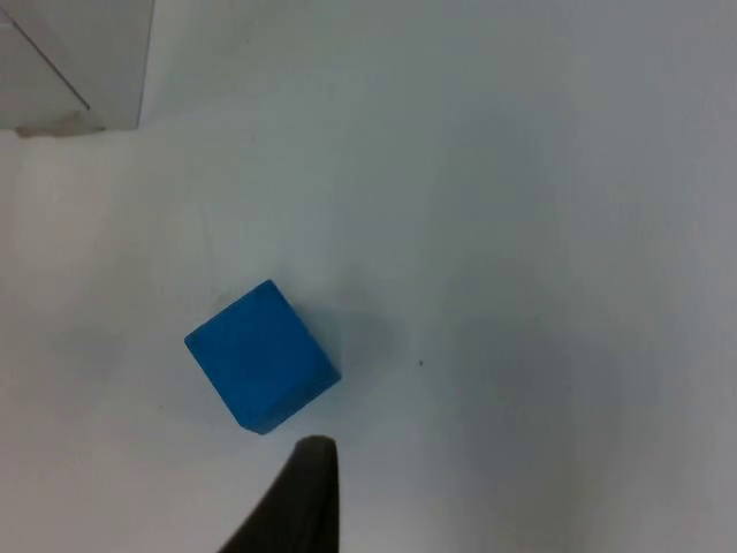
- Distance of the blue block at (264, 354) from camera < 640 mm?
- Yes
- Checking: how far is the blue block at (264, 354) from the spot at (198, 66)?
- 198 mm
- dist the spot at (44, 24) to the spot at (92, 242)?
- 119 mm
- I want to know how far the spot at (455, 332) is from the camera.
- 360 mm
- Has the spot at (44, 24) got more than 200 mm of space between it and the camera?
- Yes
- Estimate depth: the spot at (377, 476).
- 344 mm
